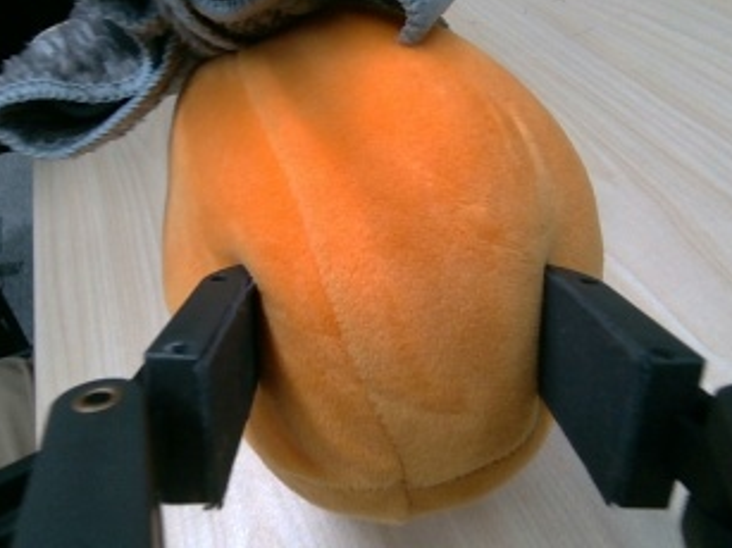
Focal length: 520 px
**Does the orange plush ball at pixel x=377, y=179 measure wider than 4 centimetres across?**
Yes

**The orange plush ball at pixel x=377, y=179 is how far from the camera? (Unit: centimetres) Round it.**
About 9 centimetres

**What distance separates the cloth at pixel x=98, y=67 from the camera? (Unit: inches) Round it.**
About 5 inches

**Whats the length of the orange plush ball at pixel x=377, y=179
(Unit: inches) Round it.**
About 4 inches

